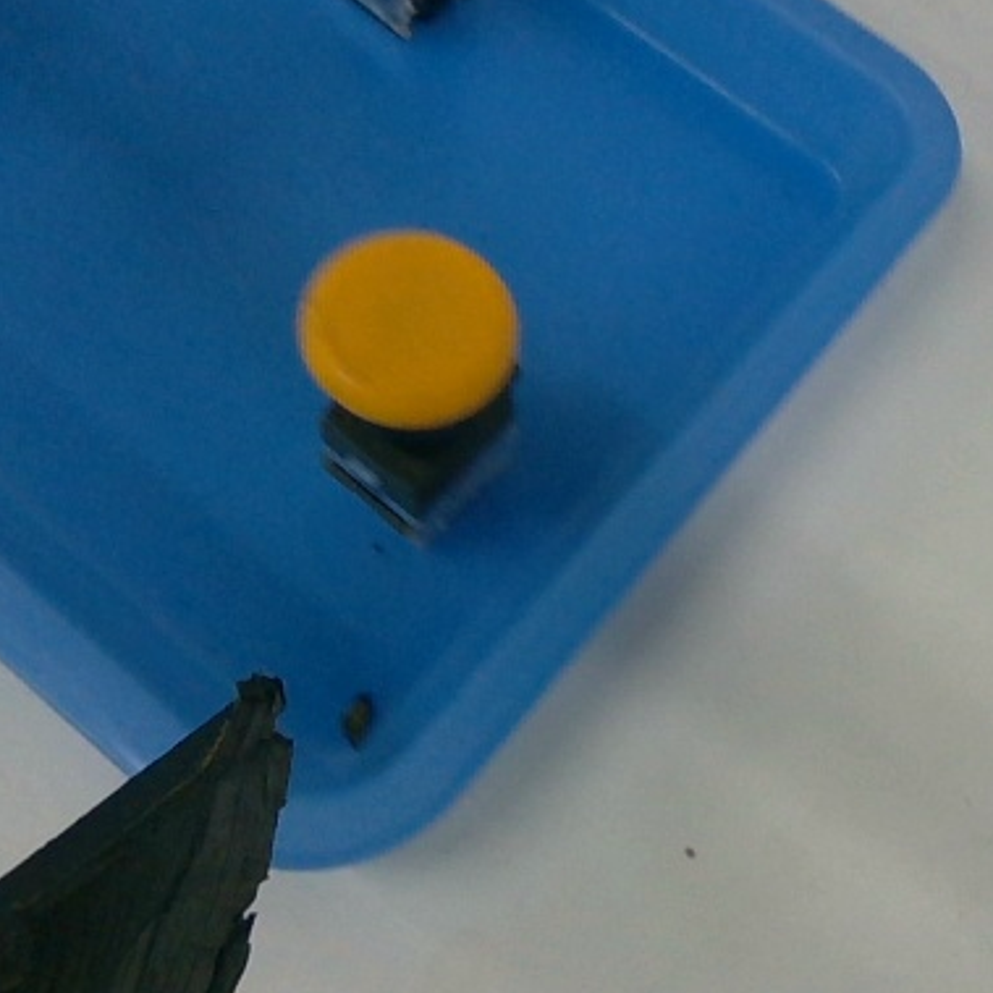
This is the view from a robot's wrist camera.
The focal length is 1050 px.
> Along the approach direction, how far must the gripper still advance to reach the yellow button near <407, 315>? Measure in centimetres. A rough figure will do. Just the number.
10
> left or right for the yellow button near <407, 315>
left
